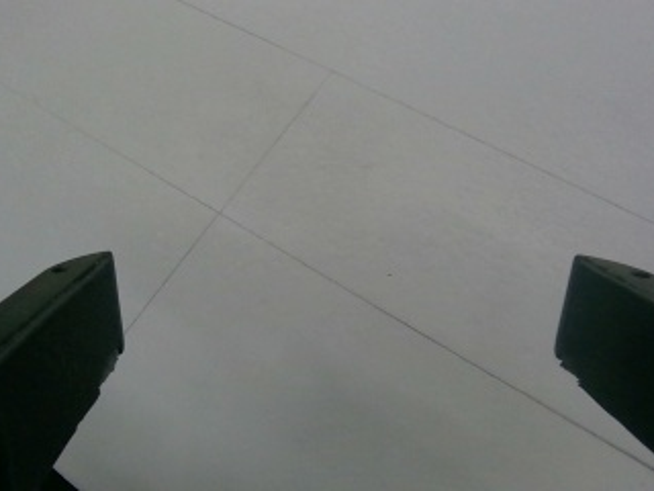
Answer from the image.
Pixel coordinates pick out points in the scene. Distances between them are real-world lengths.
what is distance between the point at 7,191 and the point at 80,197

Somewhere around 3.4 cm.

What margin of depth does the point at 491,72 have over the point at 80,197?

That's about 3.7 cm.

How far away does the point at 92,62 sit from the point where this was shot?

It's roughly 21.5 cm from the lens.

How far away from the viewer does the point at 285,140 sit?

The depth is 20.2 cm.

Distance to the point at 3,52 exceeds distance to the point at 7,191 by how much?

Depth difference is 3.0 cm.

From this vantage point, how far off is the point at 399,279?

17.9 cm.

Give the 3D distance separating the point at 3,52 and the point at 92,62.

It comes to 4.9 cm.

